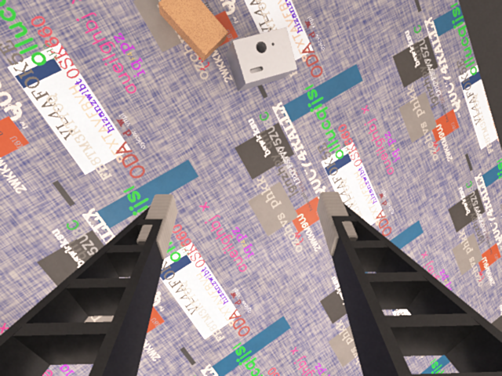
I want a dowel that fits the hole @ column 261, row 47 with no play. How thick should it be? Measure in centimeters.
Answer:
1.6 cm
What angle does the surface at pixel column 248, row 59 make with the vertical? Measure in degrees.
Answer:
90 deg
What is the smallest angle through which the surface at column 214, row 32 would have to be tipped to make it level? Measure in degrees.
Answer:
0 deg
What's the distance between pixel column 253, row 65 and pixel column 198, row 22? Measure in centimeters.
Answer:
9.7 cm
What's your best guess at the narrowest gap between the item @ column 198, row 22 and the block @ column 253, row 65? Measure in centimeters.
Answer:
1.5 cm
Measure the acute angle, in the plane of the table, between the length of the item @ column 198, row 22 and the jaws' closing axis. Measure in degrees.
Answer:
46 deg
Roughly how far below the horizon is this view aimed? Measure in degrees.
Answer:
74 deg
